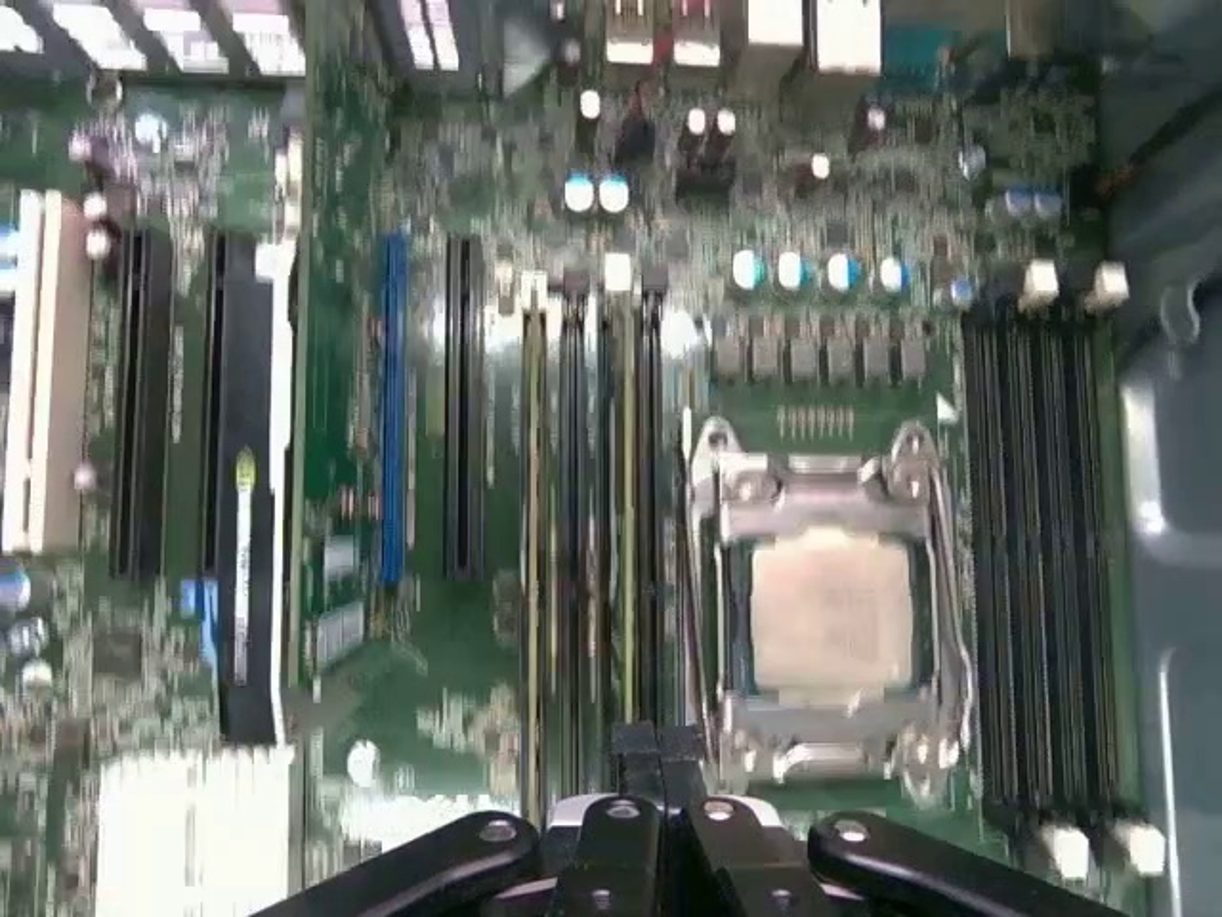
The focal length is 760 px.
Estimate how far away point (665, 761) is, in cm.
14.3
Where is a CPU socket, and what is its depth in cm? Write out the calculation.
Position in the image: (825, 587)
Opposite edges: (828, 455), (828, 778)
Apparent span = 778 - 455 = 323 px
Real span ≈ 8.6 cm
Depth = focal length * real span / apparent span = 760 * 8.6 / 323 = 20.2 cm
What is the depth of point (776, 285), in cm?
20.8
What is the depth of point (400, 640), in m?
0.20
